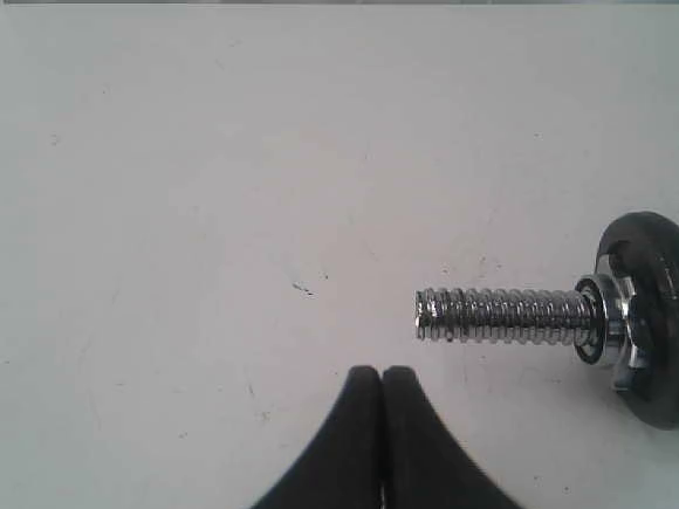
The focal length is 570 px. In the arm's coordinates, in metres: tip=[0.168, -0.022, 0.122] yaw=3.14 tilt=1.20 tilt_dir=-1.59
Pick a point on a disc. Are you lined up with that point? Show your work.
Disc: at (662, 316)
Where the gripper would land if lowered straight down: below the image
Gap right in the image ≈ 0.113 m
Gap up in the image ≈ 0.083 m
Image right, in the arm's axes = (cos(yaw), sin(yaw)) = (cos(3.14), sin(3.14)) = (-1.000, 0.002)
Image up, in the arm's axes = (-sin(yaw), cos(yaw)) = (-0.002, -1.000)
Move = gap right × image right + gap up × image up = 0.113 × (-1.000, 0.002) + 0.083 × (-0.002, -1.000) = (-0.113, -0.083) m
New position = tip + move = (0.168, -0.022) + (-0.113, -0.083) = (0.055, -0.105) m
Distance to move = √((-0.113)² + (-0.083)²) = 0.140 m
Lined up (within 0.02 m)? 0.140 ≥ 0.02, so no
